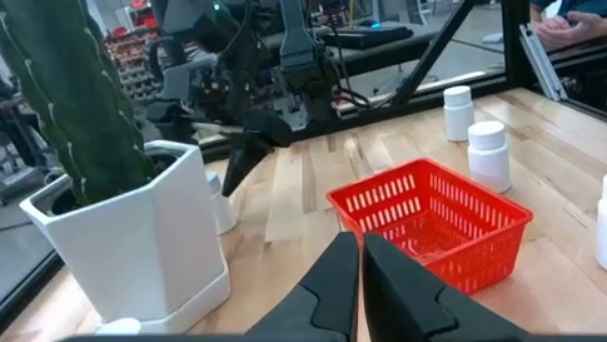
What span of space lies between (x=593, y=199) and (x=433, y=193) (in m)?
0.160

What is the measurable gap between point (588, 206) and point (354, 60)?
29.17 inches

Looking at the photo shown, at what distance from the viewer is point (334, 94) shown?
2.485 ft

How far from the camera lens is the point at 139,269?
32.2cm

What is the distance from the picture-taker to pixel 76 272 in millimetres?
309

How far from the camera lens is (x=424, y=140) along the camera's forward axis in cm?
60.4

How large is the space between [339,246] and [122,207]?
250mm

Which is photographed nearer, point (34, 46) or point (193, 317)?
point (34, 46)

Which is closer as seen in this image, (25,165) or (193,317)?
(193,317)

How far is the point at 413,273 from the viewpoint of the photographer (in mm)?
78

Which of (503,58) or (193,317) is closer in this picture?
(193,317)

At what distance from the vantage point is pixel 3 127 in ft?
11.059

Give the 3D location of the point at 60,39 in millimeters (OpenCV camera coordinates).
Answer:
(-169, -91, 290)

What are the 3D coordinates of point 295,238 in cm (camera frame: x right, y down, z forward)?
(-0.8, 7.7, 46.0)

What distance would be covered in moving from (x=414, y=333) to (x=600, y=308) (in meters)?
0.298

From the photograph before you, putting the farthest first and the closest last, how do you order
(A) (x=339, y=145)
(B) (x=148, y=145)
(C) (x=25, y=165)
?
(C) (x=25, y=165) → (A) (x=339, y=145) → (B) (x=148, y=145)

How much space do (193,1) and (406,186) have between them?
0.296 meters

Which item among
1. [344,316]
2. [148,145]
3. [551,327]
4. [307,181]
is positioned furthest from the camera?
[307,181]

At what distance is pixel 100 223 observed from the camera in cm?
30.0

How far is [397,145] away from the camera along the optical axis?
0.611 metres

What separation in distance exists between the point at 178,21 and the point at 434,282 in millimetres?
429

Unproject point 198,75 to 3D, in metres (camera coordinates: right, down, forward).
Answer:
(-0.118, -0.107, 0.463)

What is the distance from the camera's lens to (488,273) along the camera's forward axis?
302mm
